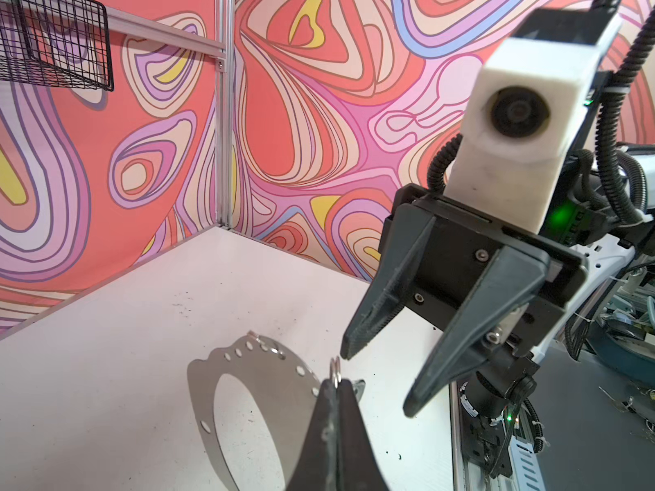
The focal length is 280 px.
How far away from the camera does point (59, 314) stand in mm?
509

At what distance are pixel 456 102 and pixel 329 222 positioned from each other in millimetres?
418

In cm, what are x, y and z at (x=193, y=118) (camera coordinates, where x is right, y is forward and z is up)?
(-34.6, 71.6, 30.7)

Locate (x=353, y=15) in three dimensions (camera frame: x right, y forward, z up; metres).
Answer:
(0.057, 0.592, 0.470)

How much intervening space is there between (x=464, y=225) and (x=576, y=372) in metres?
0.721

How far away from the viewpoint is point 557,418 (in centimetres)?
49.8

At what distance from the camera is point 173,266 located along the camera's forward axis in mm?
675

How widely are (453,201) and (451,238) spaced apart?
0.024m

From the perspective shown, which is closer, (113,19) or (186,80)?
(113,19)

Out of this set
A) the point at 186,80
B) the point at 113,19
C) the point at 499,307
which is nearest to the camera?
the point at 499,307

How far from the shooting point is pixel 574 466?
430mm

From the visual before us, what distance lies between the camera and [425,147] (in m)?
0.639

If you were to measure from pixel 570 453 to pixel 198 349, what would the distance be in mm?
648

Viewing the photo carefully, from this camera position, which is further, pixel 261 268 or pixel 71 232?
pixel 261 268

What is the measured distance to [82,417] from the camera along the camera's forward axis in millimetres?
380

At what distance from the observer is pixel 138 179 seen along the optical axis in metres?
0.630

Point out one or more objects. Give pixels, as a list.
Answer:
- wire ring (335, 370)
- keyring (263, 383)

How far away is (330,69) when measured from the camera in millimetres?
650
